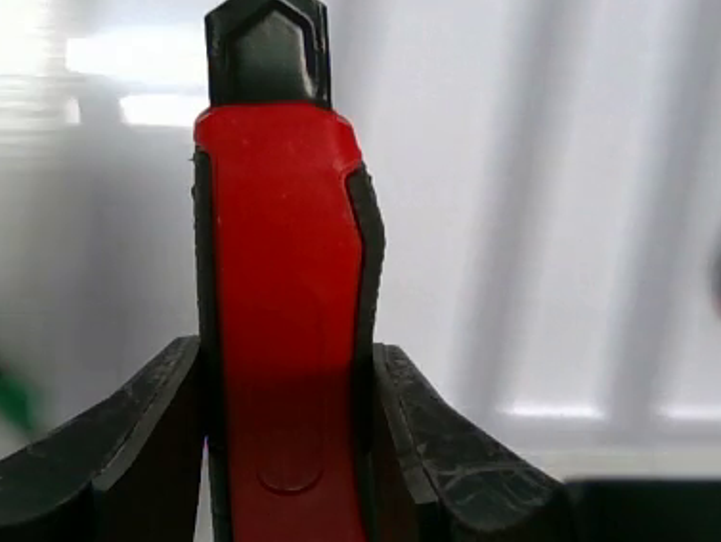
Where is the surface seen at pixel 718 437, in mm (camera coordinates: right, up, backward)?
(174, -81, -374)

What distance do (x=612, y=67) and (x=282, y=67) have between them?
0.22m

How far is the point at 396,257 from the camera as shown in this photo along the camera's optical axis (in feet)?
0.91

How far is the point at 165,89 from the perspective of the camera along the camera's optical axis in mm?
235

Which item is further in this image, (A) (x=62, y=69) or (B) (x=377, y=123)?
(B) (x=377, y=123)

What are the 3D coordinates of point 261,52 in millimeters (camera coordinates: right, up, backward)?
(-16, 36, -123)

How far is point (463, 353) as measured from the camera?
0.980 ft

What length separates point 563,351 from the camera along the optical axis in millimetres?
320

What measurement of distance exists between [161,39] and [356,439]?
0.500 ft

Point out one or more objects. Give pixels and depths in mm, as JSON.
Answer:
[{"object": "utility knife", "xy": [274, 232], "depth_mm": 124}]

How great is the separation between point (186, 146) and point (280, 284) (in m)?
0.13

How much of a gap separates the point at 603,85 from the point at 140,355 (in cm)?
20.6

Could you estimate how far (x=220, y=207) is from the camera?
122 millimetres

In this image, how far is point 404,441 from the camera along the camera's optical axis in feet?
0.31

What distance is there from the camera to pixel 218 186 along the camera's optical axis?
12.1 cm

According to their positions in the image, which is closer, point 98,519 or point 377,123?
point 98,519

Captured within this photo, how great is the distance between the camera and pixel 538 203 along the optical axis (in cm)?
30.1

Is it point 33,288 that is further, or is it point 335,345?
point 33,288
